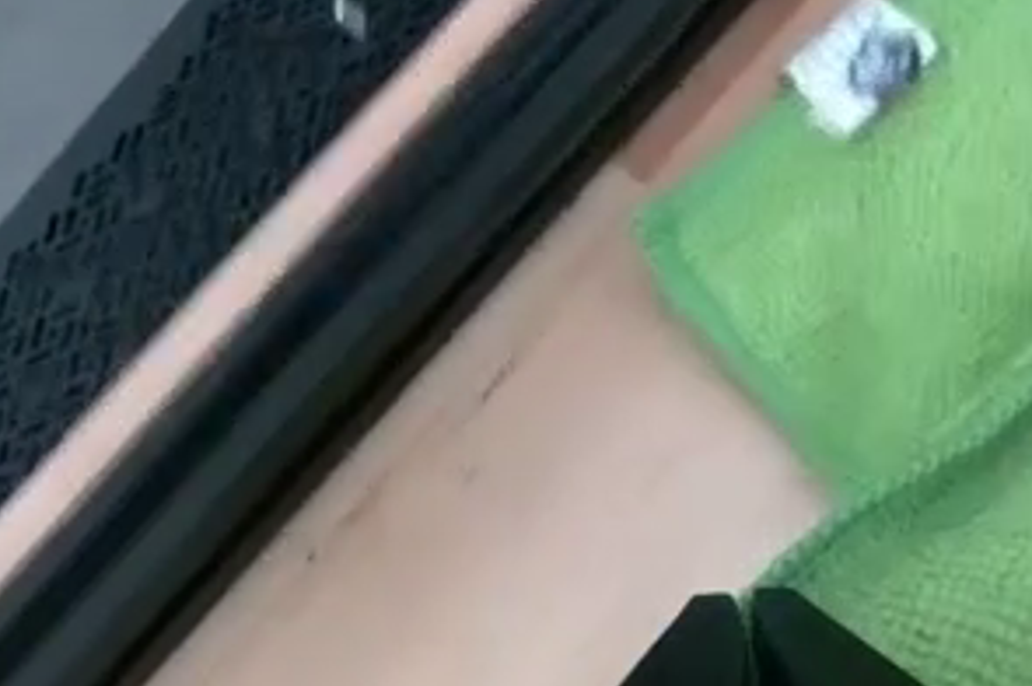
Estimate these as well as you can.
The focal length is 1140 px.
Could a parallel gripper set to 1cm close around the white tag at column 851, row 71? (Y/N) N
